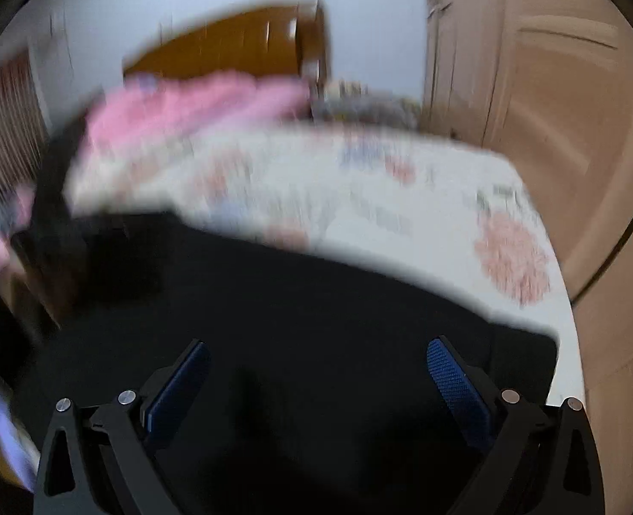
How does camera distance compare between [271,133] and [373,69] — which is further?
[373,69]

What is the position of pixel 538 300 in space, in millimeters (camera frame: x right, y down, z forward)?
(180, 32, 156)

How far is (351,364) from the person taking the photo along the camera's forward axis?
0.449 feet

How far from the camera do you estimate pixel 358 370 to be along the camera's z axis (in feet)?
0.439

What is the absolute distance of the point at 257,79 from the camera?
1343mm

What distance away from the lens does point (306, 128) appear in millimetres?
381

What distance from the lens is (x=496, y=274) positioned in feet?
0.580

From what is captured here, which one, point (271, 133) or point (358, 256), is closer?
point (358, 256)

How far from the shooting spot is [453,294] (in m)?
0.171

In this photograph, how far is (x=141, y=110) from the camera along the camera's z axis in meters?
1.083

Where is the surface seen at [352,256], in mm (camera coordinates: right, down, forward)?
(28, -1, 203)

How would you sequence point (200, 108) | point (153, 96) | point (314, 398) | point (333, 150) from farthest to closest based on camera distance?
point (153, 96) → point (200, 108) → point (333, 150) → point (314, 398)

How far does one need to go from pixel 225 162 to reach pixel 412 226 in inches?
10.28

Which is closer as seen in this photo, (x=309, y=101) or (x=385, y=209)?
(x=385, y=209)

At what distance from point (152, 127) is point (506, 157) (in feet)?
3.798

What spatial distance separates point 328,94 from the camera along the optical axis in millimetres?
1336

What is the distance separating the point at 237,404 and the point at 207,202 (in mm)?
221

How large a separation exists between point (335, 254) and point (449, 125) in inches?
31.37

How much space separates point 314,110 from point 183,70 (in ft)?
3.613

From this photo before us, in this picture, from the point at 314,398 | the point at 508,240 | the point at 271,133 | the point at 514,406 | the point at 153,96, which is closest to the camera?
the point at 514,406

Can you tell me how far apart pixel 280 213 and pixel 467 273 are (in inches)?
6.80

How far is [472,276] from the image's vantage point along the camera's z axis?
0.587 ft

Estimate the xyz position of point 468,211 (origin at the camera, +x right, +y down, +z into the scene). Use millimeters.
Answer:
(150, -47, 228)
